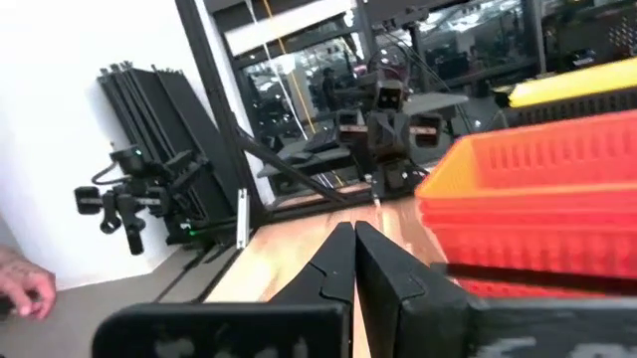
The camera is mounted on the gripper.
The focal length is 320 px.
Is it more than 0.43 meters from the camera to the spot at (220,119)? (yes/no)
yes
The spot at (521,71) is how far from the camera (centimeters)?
350 centimeters
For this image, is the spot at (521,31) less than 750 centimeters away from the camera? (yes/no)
yes
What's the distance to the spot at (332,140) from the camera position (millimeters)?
1265 millimeters
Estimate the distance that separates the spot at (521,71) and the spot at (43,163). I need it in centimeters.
480 centimeters
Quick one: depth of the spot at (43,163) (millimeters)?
2804 millimeters
